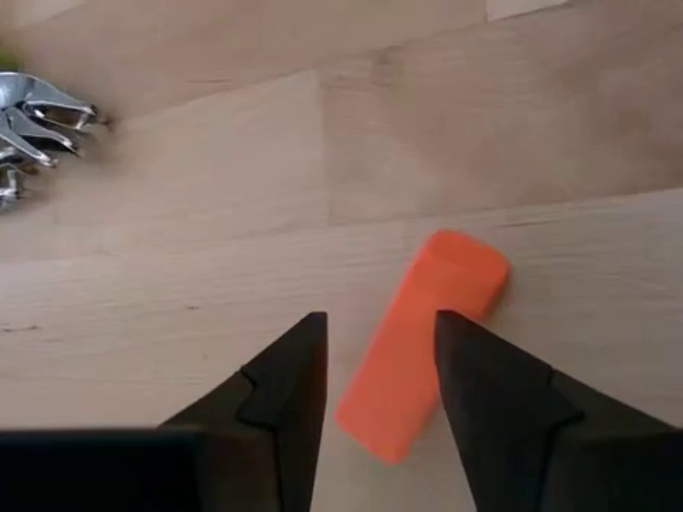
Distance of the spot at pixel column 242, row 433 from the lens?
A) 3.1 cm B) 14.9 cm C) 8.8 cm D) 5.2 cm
D
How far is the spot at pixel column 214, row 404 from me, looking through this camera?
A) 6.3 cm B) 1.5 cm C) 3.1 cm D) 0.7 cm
A
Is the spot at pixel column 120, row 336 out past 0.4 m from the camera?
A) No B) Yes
A
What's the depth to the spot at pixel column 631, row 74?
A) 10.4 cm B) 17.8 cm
A
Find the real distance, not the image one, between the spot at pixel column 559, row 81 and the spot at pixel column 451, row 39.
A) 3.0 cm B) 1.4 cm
A
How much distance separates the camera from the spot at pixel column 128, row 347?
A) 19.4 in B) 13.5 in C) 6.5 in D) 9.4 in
C
